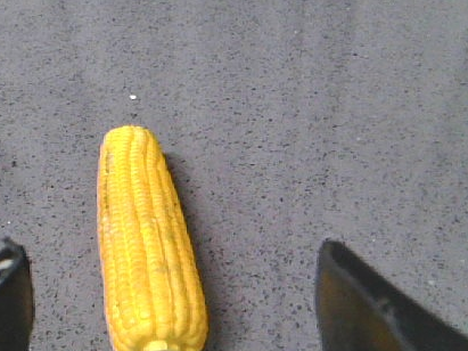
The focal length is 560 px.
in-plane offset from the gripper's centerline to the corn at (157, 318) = Left: 0.01m / down: 0.10m
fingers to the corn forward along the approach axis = 0.11m
